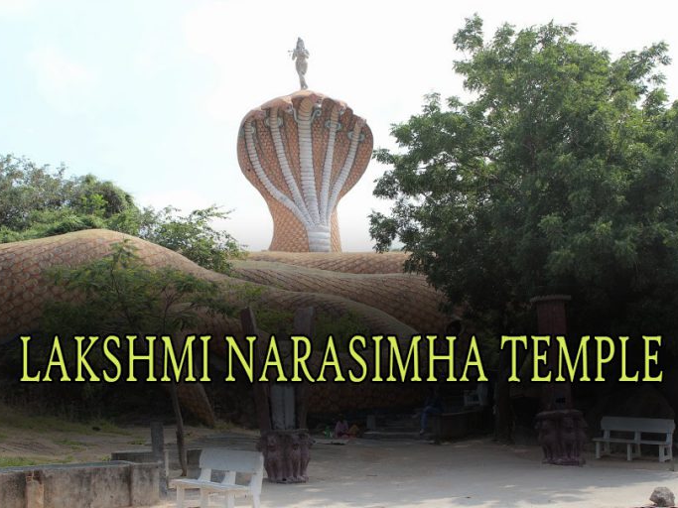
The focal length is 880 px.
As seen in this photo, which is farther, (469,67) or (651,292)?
(469,67)

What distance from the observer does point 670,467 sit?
1087 cm

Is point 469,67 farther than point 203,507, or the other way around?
point 469,67

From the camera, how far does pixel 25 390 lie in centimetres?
1520

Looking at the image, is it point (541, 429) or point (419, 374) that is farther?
point (419, 374)

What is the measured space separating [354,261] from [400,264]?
4.19 feet

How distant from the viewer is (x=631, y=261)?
419 inches

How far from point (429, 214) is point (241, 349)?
13.7 feet

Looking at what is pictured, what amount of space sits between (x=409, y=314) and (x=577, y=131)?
397 inches

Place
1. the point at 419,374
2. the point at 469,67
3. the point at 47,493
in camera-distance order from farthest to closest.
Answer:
the point at 419,374 → the point at 469,67 → the point at 47,493

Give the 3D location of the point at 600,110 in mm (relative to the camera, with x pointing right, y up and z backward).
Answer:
(3434, 1886, -11549)

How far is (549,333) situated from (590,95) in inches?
131

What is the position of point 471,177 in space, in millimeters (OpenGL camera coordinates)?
(2166, 1262, -14410)

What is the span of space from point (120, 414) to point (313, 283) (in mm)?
6619

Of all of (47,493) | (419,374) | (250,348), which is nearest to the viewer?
(47,493)

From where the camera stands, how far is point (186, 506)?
7.93 m

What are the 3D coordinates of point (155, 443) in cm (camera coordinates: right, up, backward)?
(-197, -203, -943)

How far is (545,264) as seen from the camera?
467 inches

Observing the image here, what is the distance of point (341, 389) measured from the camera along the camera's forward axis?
56.6ft

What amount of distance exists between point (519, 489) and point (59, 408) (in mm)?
9158

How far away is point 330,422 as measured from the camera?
55.6 ft

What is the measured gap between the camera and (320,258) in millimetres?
24860

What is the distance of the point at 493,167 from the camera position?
1399 cm
